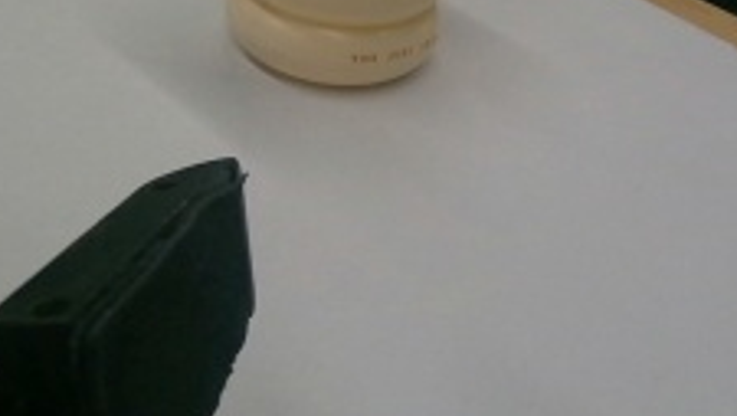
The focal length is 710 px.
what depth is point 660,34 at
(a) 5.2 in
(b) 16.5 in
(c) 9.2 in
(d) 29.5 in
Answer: b
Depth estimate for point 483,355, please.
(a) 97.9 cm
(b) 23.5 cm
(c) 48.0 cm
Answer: b
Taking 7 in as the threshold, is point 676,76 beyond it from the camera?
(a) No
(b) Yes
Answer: b
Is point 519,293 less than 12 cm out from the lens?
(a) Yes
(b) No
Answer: b
